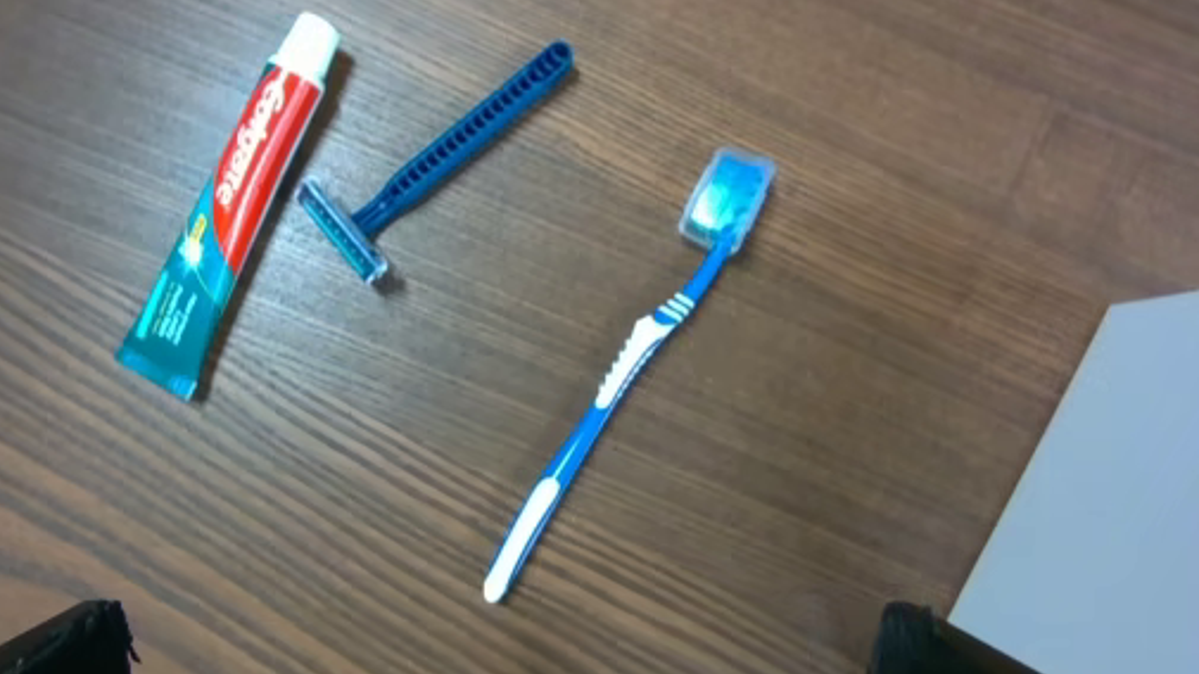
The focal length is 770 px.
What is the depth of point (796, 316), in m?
0.285
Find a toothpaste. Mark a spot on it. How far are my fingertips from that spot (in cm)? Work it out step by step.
Where the fingertips would meet: pixel (496, 640), depth ≈ 9.5 cm
Toothpaste: pixel (162, 350), depth ≈ 27.9 cm
Forward = object depth − fingertip depth = 27.9 − 9.5 = 18.4 cm
Right of the fingertips ≈ -12.3 cm
Down from the fingertips ≈ -4.0 cm
Distance = √(forward² + right² + down²) = √(18.4² + (-12.3)² + (-4.0)²) = 22.5 cm
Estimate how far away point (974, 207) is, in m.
0.287
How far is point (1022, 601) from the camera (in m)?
0.248
